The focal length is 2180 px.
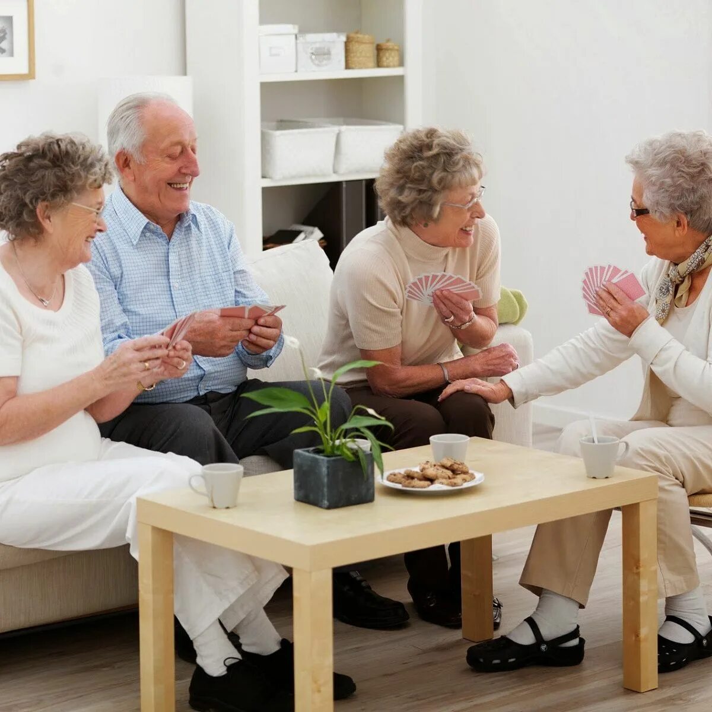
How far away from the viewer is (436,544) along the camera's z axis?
12.6ft

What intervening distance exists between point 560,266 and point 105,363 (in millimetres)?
4775

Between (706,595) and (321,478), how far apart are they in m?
1.97

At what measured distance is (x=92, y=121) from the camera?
8.63 metres

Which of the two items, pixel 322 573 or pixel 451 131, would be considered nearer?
pixel 322 573

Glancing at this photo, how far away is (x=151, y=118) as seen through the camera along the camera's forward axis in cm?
535

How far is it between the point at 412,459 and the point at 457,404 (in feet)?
2.82

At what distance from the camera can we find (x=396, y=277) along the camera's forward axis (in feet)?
18.4

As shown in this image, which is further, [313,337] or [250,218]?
[250,218]

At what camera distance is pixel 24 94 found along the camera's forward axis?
827 centimetres

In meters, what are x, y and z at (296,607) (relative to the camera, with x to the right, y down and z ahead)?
(-0.10, 0.43, 3.69)

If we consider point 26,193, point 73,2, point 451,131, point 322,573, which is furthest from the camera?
point 73,2

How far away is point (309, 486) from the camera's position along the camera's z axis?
13.1 feet

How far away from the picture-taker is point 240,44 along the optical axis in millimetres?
8385

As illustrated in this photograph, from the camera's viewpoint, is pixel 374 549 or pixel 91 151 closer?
pixel 374 549

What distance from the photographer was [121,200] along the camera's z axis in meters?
5.39

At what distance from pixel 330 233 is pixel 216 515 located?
216 inches

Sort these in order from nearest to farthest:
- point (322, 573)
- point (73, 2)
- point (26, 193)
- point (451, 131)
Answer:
1. point (322, 573)
2. point (26, 193)
3. point (451, 131)
4. point (73, 2)

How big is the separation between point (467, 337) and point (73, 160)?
5.16 feet

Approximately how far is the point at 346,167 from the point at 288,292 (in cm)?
288

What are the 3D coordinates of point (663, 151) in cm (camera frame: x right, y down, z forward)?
(70, -47, 499)

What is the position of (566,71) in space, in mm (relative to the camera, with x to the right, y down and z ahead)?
(852, -1150, 8809)

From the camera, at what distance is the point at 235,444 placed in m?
5.44
